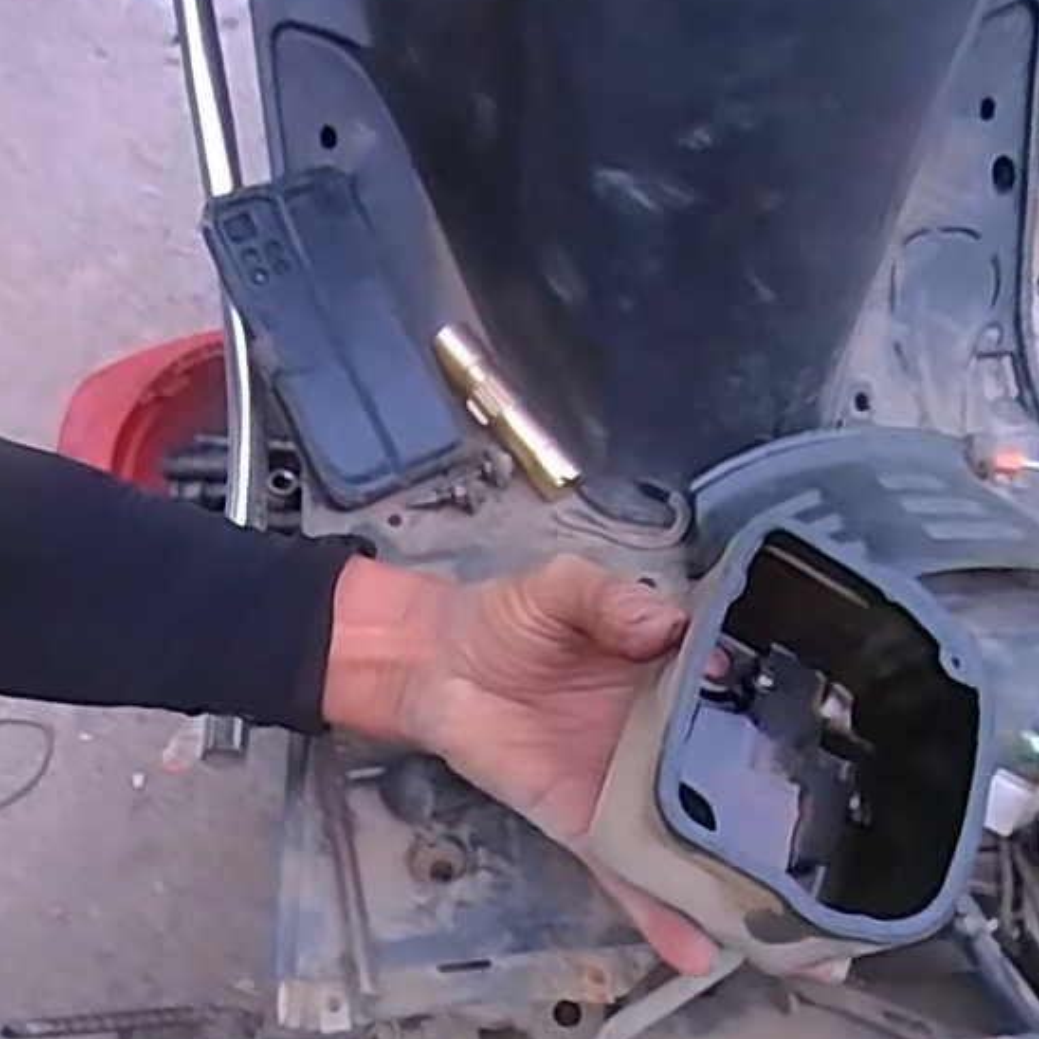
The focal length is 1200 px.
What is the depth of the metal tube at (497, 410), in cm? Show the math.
Edge pixels: (437, 331), (569, 493)
True span ≈ 10.6 cm
Apparent span = √((569 − 437)² + (493 − 331)²) = 209 px
Distance from the camera = focal length × true span ÷ apparent span = 1200 × 10.6 ÷ 209 = 60.9 cm
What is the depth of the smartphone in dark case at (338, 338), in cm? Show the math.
Edge pixels: (263, 183), (409, 493)
True span ≈ 17.2 cm
Apparent span = √((409 − 263)² + (493 − 183)²) = 343 px
Distance from the camera = focal length × true span ÷ apparent span = 1200 × 17.2 ÷ 343 = 60.2 cm
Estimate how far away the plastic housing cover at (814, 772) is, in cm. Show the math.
Edge pixels: (915, 584), (721, 948)
True span ≈ 13.0 cm
Apparent span = √((915 − 721)² + (948 − 584)²) = 412 px
Distance from the camera = focal length × true span ÷ apparent span = 1200 × 13.0 ÷ 412 = 37.9 cm
